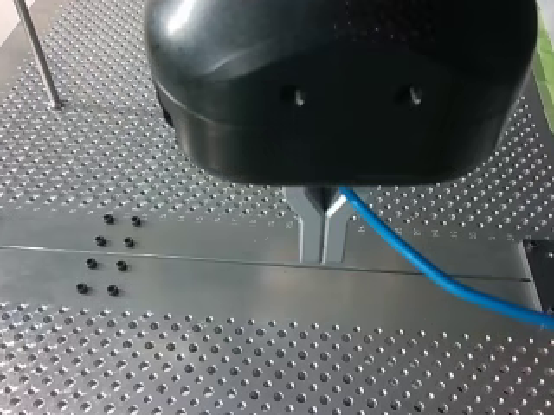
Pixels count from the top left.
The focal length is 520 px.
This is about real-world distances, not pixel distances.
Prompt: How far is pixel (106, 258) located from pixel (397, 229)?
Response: Around 311 millimeters.

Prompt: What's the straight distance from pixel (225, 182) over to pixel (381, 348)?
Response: That's roughly 264 millimeters.

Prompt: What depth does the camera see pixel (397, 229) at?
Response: About 576 millimeters.

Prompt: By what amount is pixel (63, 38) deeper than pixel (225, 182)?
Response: 202 millimeters farther.

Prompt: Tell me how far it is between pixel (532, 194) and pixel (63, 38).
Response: Just about 702 millimeters.

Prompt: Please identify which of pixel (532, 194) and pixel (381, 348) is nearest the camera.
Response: Pixel (381, 348), it seems.

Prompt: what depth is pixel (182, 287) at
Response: 520 millimeters.

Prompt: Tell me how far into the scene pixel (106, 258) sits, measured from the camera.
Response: The depth is 543 millimeters.

